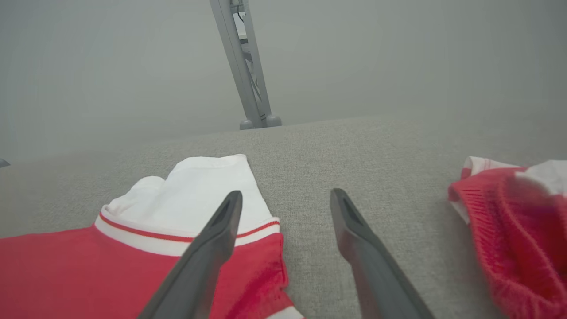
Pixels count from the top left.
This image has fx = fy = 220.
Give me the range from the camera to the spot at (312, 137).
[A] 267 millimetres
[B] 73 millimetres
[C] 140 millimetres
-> A
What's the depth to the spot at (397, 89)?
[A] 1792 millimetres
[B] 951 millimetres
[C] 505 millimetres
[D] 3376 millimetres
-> C
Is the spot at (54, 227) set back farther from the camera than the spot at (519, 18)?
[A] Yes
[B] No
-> B
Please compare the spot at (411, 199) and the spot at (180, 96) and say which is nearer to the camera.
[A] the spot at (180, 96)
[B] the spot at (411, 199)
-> B
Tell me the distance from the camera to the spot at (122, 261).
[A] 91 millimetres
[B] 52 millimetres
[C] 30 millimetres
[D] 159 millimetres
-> D
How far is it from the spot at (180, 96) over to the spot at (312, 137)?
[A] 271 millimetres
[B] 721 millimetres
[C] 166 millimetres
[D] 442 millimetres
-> D
